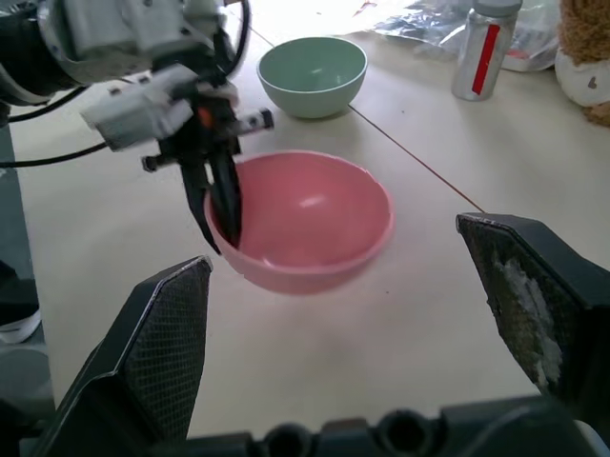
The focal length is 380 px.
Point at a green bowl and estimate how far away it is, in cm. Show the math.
Pixel: (313, 72)
Opposite edges: (259, 78), (363, 78)
Size in pixels = 363 - 259 = 104 px
Physical size ≈ 12.8 cm
Depth = focal length · physical size / size in pixels = 380 · 12.8 / 104 = 46.8 cm
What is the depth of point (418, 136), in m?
0.43
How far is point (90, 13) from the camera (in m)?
0.22
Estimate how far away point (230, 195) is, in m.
0.25
